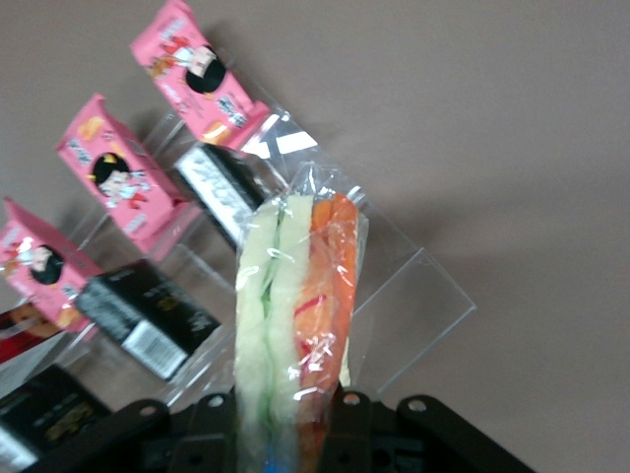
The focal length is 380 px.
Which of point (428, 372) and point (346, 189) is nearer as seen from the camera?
point (346, 189)

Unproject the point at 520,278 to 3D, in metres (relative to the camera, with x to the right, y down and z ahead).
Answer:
(0.172, 0.035, 0.322)

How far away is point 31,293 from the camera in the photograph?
309mm

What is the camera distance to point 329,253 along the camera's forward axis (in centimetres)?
13.3

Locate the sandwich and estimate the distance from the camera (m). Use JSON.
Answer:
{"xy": [300, 296], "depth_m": 0.124}

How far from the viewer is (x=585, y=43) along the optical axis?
0.961ft

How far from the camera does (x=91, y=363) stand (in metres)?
0.383

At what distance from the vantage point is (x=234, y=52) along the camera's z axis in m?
0.325

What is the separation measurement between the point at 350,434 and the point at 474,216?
27.1cm

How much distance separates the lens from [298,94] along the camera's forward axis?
32.4 cm

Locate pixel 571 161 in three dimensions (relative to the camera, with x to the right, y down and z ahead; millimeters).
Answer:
(205, -62, 305)

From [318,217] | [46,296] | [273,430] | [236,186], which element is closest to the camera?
[273,430]

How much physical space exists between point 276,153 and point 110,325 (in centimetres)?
18.5

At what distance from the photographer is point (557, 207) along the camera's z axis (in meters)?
0.311

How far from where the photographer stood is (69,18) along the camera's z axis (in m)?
0.340

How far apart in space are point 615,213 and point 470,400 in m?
0.201

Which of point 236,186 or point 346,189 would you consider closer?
point 236,186

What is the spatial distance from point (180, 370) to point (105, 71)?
28.4 centimetres
